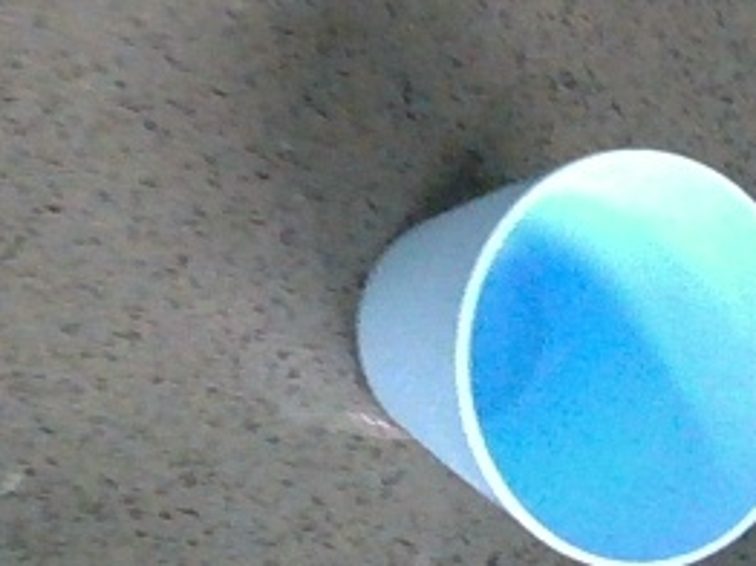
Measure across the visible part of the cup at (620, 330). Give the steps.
True size: about 7.5 cm
Opposite edges: (477, 490), (744, 195)
Apparent size = sqrt((744 - 477)^2 + (490 - 195)^2) = 398 px
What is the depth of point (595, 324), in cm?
26.6
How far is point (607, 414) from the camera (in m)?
0.250
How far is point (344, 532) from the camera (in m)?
0.266
